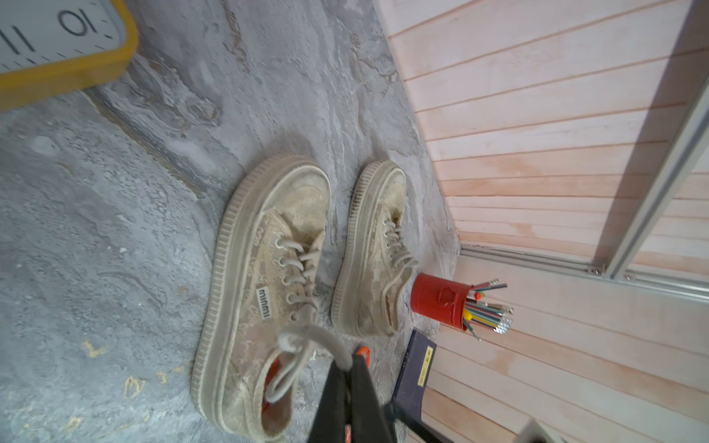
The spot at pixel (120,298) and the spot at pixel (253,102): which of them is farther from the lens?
spot at pixel (253,102)
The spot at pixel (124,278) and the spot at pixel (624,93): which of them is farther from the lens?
spot at pixel (624,93)
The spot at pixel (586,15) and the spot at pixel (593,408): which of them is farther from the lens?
spot at pixel (593,408)
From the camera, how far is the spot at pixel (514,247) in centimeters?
78.7
